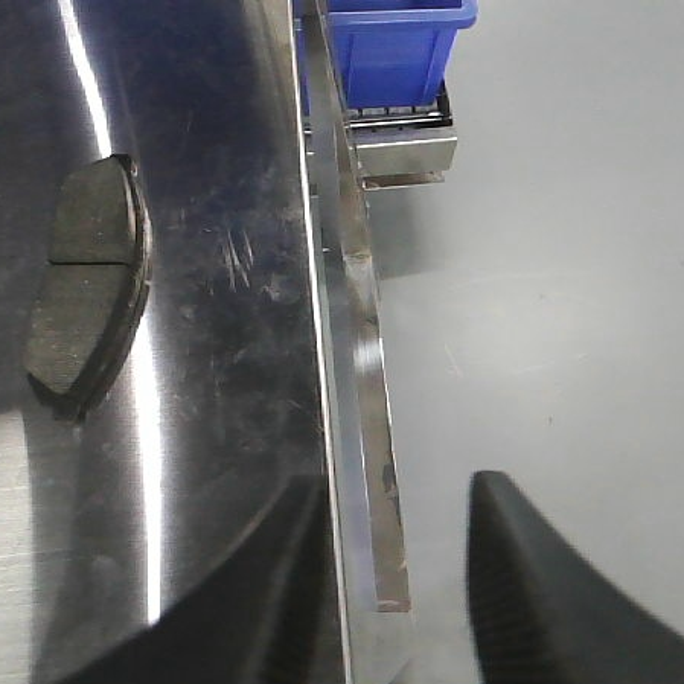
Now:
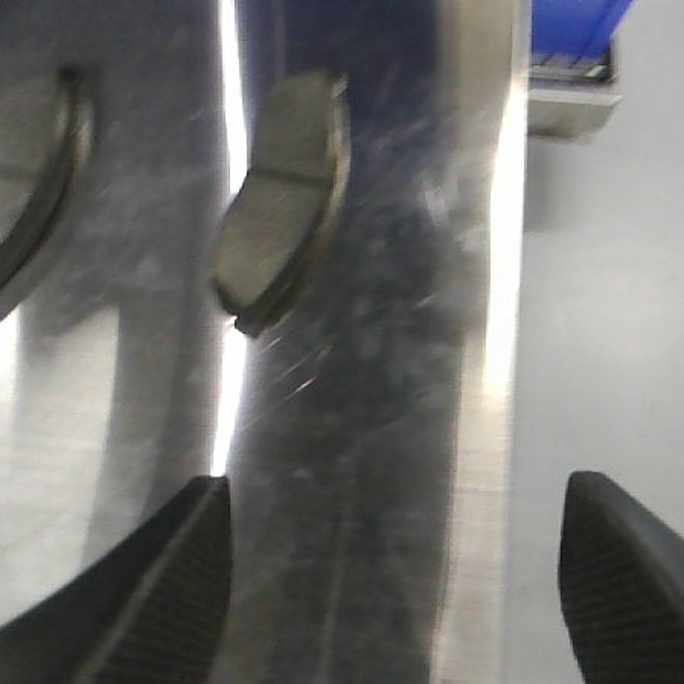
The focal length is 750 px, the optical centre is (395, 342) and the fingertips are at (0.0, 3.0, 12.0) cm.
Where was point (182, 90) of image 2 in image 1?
out of view
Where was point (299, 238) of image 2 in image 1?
[106, 319]
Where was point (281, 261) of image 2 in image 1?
[90, 345]
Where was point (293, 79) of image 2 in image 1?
[84, 171]
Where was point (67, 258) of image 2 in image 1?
out of view
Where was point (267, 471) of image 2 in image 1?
[106, 551]
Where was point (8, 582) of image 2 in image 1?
out of view
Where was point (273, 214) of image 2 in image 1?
[78, 301]
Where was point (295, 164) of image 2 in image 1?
[94, 250]
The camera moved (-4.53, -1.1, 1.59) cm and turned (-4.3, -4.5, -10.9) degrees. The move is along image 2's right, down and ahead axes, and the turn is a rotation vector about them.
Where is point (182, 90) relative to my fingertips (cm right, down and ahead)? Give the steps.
Same point in image 1: out of view, so can't triangulate
Estimated depth ≈ 30.6 cm
Right of the camera = (x - centre x) * depth / focal length = (182 - 395) * 30.6 / 750 = -8.7 cm
Down from the camera = (y - centre y) * depth / focal length = (90 - 342) * 30.6 / 750 = -10.3 cm
Offset = (right, down, depth) - fingertips = (-8.7, -10.3, 30.6) - (0.0, 3.0, 12.0) = (-8.7, -13.3, 18.6) cm
Would the fingertips close on that exact spot? no
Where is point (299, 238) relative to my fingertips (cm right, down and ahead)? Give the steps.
Same point in image 1: (106, 319)
Lens distortion: small
With the camera's turn undone = (106, 319) rotated by (4.3, 4.5, 10.9) degrees = (184, 216)
Shift in x = 184 - 299 = -115 px
Pixels from centre = 184 - 395 = -211 px
Depth = (focal length * move right - pixels from centre * move ahead) / shift = (750 * (-4.53) - (-211) * 1.59) / (-115) = (-3397.5 - (-335.49)) / (-115) = -3062.01 / (-115) = 26.6 cm
Right of the camera = (x - centre x) * depth / focal length = (299 - 395) * 26.6 / 750 = -3.4 cm
Down from the camera = (y - centre y) * depth / focal length = (238 - 342) * 26.6 / 750 = -3.7 cm
Offset = (right, down, depth) - fingertips = (-3.4, -3.7, 26.6) - (0.0, 3.0, 12.0) = (-3.4, -6.7, 14.6) cm
Would the fingertips close on that exact spot? no
